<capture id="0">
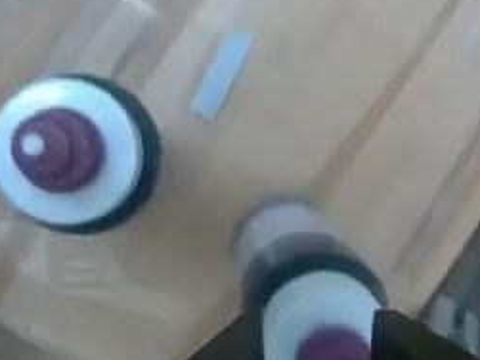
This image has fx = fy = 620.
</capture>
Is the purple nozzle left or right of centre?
left
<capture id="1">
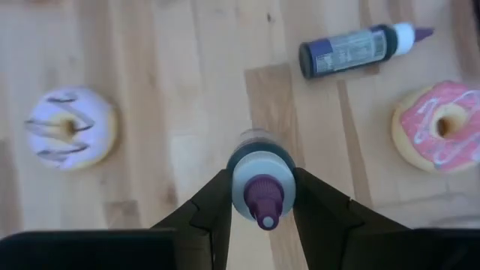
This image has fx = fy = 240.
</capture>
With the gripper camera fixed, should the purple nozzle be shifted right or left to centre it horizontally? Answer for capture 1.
left
